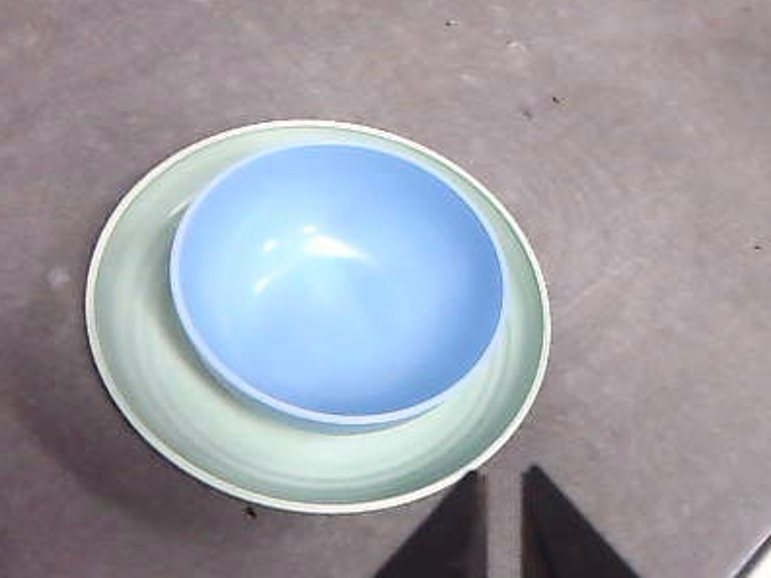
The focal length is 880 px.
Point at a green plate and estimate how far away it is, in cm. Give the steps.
Position in the image: (267, 458)
Edges: (86, 316), (548, 316)
Size in the image = 548 - 86 = 462 px
Physical size ≈ 20.1 cm
Distance from the camera = focal length · physical size / size in the image = 880 · 20.1 / 462 = 38.3 cm
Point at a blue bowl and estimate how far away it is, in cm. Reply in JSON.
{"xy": [337, 277], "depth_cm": 41.8}
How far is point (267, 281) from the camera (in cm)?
40.7
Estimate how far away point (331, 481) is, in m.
0.361
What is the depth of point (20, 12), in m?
0.460
